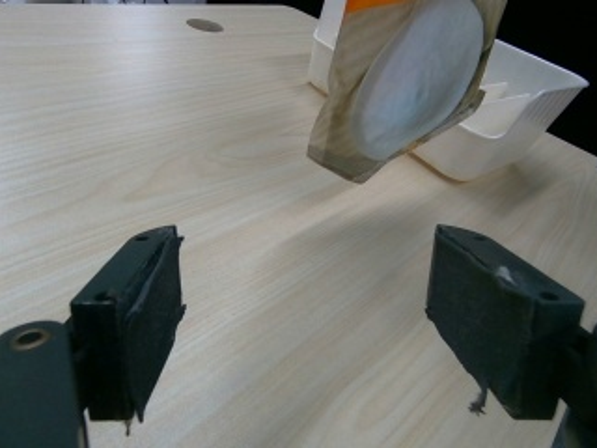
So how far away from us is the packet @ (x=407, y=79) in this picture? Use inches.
8.0
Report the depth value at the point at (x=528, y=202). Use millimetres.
379
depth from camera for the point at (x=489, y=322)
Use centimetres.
8.0
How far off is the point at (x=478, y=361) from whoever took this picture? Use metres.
0.084
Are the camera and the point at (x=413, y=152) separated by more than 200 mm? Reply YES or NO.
YES
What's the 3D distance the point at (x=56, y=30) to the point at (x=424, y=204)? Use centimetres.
39.6
